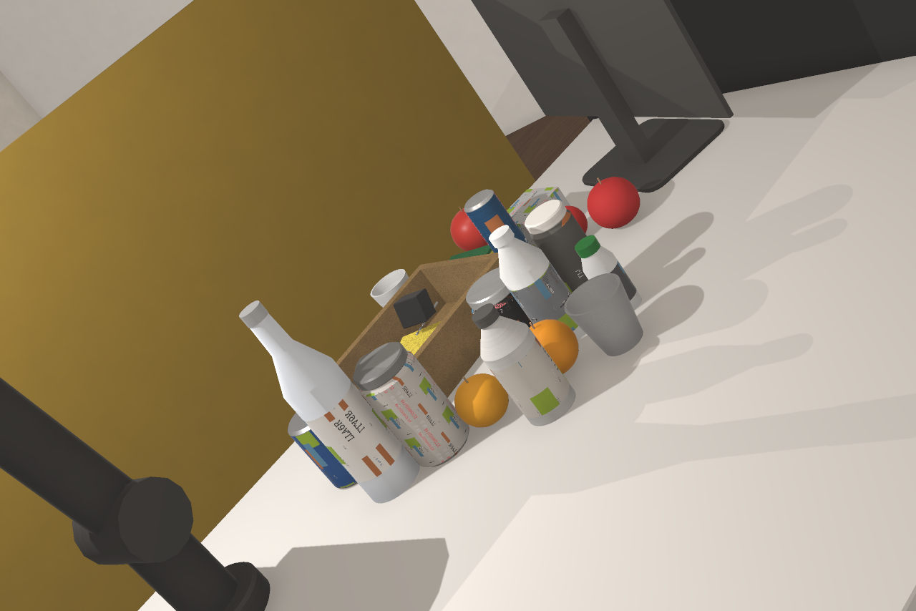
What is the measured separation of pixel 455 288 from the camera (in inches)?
66.56

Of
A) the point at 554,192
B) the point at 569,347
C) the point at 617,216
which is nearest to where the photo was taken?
the point at 569,347

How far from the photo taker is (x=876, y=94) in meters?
1.450

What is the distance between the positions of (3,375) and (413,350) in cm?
66.7

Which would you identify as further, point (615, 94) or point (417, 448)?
point (615, 94)

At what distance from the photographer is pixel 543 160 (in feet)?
13.125

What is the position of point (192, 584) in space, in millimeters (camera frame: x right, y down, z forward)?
(-319, 336, 1300)

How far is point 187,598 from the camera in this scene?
1303mm

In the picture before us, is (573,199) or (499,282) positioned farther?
(573,199)

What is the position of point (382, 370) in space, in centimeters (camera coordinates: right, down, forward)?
(-9.1, 7.9, 129.9)

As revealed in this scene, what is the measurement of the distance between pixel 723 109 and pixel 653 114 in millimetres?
171

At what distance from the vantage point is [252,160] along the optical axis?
6.388 feet

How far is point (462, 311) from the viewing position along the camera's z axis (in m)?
1.517

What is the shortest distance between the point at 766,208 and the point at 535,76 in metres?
0.587

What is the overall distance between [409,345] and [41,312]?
618mm

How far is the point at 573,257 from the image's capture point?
1.390 meters

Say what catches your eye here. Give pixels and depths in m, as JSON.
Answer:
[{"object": "bottle", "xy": [523, 367], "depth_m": 1.253}, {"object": "monitor", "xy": [615, 78], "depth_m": 1.629}]

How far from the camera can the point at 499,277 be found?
56.90 inches
